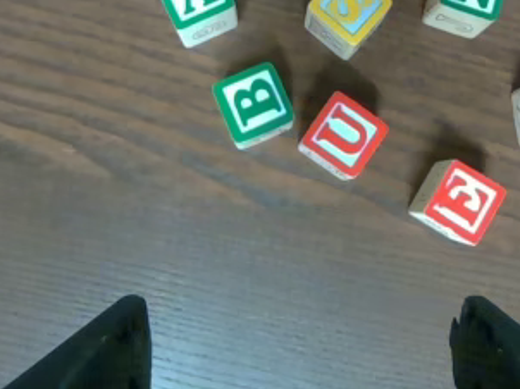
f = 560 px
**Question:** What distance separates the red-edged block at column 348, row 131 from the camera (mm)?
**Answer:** 256 millimeters

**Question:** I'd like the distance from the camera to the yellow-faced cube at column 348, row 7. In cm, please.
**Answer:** 26.3 centimeters

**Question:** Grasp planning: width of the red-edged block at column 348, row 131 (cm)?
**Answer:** 3.1 centimeters

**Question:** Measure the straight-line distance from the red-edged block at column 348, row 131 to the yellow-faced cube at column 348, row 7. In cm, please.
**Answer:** 5.9 centimeters

